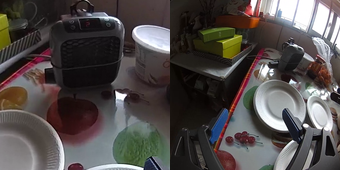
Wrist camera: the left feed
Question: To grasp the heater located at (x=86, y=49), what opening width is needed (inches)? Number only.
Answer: 4.6

